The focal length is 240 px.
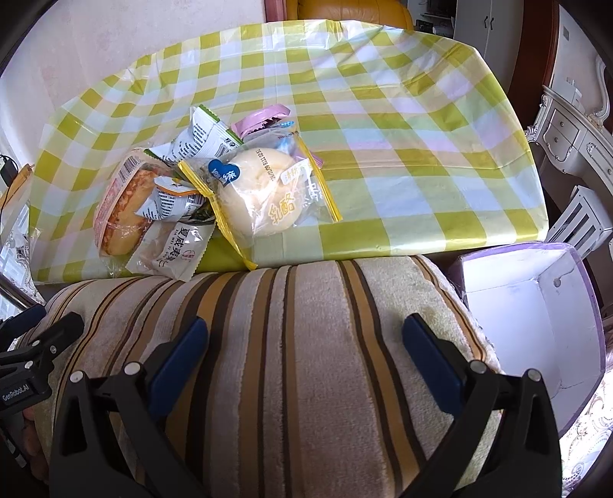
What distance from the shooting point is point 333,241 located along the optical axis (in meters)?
0.191

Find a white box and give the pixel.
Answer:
(536, 314)

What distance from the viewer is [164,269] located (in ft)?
0.528

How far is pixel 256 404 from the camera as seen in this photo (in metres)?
0.077

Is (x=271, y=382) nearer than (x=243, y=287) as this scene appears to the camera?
Yes

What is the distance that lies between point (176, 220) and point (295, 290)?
12.2cm

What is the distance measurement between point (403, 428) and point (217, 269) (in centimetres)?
17.3

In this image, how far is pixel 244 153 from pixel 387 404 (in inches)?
6.53

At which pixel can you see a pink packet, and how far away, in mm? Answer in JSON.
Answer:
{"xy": [264, 115], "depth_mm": 282}

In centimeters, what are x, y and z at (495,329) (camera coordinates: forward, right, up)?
(20.3, 22.6, -9.2)

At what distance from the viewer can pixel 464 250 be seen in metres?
0.196

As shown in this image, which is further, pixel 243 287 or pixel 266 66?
pixel 266 66

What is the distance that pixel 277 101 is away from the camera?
14.48 inches

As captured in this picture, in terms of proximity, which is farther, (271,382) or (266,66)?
(266,66)

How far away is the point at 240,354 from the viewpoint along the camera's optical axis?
0.097 m

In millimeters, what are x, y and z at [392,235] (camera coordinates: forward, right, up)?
(192, 74, 15)

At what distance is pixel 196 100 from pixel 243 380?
55.9cm

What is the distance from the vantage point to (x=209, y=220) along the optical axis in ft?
0.614

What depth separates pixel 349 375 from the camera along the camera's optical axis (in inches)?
3.35

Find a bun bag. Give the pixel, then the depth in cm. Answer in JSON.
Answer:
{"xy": [261, 192], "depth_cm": 15.0}
